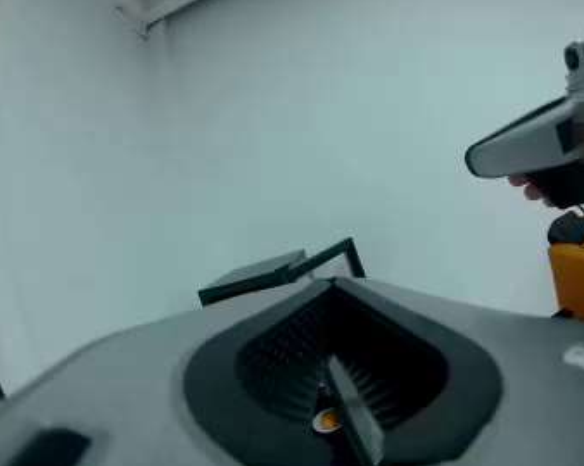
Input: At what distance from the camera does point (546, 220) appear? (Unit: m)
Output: Approximately 1.055 metres.
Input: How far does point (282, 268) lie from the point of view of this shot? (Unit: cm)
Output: It's 93.4 centimetres away.
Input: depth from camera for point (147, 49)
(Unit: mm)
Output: Looks like 1316 millimetres.
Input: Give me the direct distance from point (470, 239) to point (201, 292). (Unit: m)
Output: Roughly 1.252 metres.
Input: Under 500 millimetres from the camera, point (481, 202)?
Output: No
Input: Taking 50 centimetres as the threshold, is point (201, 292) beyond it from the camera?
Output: Yes
